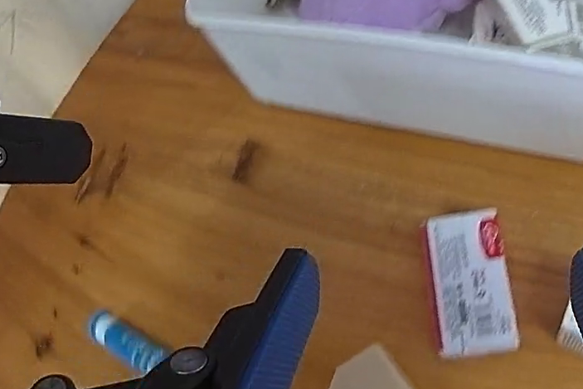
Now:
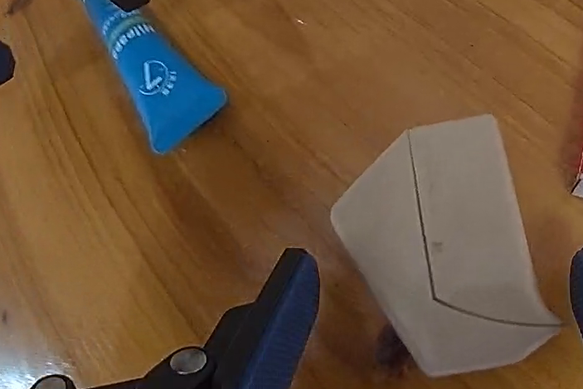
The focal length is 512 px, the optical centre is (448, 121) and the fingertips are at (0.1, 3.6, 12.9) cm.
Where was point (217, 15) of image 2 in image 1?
[199, 328]
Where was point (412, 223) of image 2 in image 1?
out of view
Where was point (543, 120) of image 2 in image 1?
[411, 325]
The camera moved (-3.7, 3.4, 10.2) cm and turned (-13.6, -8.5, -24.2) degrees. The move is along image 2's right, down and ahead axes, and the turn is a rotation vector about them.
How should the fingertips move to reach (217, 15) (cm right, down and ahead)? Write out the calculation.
Same point in image 1: (199, 328)
Lens distortion: too large to triangulate
Depth ≈ 17.3 cm
Right of the camera ≈ -8.5 cm
Down from the camera ≈ -3.9 cm
Offset = (right, down, depth) - fingertips = (-8.5, -3.9, 17.3) - (0.1, 3.6, 12.9) = (-8.6, -7.5, 4.4) cm
If I closed now, would that point be between the fingertips? no
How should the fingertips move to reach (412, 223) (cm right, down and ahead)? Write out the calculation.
Same point in image 1: out of view, so can't triangulate
Depth ≈ 11.5 cm
Right of the camera = (x - centre x) × depth / focal length = (412 - 448) × 11.5 / 512 = -0.8 cm
Down from the camera = (y - centre y) × depth / focal length = (223 - 121) × 11.5 / 512 = 2.3 cm
Offset = (right, down, depth) - fingertips = (-0.8, 2.3, 11.5) - (0.1, 3.6, 12.9) = (-0.9, -1.3, -1.4) cm
If I closed now, would that point be between the fingertips? maybe
